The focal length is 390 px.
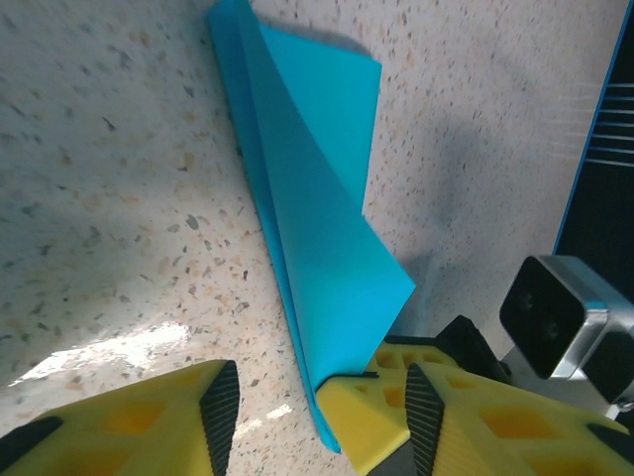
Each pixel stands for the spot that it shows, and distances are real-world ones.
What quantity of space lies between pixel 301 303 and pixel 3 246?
0.086 metres

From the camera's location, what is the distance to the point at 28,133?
0.261 ft

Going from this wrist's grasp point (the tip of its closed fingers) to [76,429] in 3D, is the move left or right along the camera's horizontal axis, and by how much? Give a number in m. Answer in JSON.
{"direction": "left", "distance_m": 0.039}

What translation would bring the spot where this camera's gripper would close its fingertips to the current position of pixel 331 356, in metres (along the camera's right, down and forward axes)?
(0.004, 0.013, 0.060)

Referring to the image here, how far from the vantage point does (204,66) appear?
0.341ft

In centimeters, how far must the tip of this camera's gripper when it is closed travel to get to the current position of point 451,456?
3.6

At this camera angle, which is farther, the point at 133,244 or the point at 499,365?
the point at 499,365

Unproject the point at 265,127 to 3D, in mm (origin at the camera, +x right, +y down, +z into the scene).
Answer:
(-14, -31, 107)

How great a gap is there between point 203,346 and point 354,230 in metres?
0.064

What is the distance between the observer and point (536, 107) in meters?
0.324

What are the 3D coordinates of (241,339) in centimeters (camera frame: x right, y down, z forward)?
(-2.8, 3.7, 14.1)

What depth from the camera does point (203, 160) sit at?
11.1cm

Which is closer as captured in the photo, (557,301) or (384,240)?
(557,301)

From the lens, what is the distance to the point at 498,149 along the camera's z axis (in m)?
0.283

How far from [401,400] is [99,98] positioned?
152mm

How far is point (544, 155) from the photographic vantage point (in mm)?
383

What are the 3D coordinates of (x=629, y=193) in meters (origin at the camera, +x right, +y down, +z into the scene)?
(0.454, -0.063, 0.554)

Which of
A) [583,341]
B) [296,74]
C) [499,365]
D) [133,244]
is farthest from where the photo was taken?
[499,365]

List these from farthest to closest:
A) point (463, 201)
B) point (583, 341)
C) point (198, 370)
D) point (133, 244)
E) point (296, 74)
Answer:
point (463, 201) → point (583, 341) → point (296, 74) → point (133, 244) → point (198, 370)

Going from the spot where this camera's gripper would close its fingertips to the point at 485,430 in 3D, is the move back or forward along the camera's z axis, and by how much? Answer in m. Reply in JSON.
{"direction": "back", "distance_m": 0.032}

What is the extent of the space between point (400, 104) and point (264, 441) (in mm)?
162

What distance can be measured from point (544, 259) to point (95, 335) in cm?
17.3

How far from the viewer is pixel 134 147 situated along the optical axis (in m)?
0.096

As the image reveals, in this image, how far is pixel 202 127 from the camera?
0.108m

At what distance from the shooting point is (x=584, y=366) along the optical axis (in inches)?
6.01

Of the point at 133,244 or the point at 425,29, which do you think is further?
the point at 425,29

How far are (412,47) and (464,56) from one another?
5.4 centimetres
